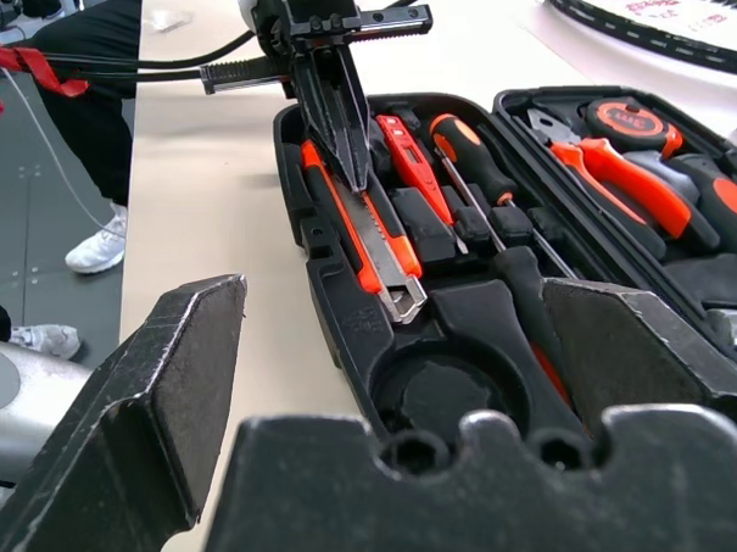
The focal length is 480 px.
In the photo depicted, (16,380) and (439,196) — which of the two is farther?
(16,380)

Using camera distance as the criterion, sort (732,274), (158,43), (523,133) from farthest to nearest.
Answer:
(158,43) → (523,133) → (732,274)

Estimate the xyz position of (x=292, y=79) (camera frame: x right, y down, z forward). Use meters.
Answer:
(-0.039, -0.102, 0.248)

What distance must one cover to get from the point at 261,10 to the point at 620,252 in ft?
0.718

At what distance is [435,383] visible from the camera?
18.5 cm

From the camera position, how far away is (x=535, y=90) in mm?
335

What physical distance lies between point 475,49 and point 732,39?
247mm

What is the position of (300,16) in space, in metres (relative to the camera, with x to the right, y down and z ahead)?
(-0.033, -0.126, 0.231)

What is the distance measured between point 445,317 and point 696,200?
0.174 meters

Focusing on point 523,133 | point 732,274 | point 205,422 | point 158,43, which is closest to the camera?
point 205,422

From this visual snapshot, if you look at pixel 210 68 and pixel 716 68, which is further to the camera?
pixel 716 68

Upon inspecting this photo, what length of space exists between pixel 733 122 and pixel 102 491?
0.484 metres

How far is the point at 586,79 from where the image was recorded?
1.398 feet

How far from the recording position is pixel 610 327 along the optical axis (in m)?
0.078

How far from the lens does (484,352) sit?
0.194 metres

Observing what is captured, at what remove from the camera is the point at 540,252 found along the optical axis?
0.238 metres

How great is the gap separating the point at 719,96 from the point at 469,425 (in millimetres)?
509

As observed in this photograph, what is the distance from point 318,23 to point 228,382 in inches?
7.98

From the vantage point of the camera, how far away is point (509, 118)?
0.301 meters

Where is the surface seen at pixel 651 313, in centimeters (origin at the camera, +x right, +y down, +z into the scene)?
(4.2, 0.6, 7.2)

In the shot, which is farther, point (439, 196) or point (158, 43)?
point (158, 43)

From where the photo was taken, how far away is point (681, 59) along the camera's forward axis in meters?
0.425

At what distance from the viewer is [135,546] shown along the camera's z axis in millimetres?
61
